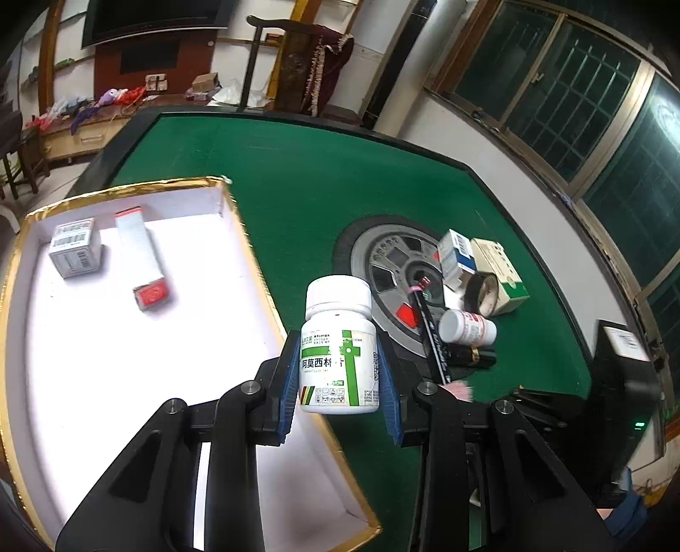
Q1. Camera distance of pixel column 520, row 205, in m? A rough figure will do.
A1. Maybe 1.13 m.

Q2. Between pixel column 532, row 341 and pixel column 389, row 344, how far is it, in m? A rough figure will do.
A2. approx 0.36 m

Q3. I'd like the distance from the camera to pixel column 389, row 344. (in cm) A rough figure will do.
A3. Approximately 10 cm.

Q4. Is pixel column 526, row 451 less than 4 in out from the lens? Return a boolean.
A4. True

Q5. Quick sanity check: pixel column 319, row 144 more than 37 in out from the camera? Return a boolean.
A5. False

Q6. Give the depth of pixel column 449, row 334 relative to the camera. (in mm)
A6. Looks like 235 mm.

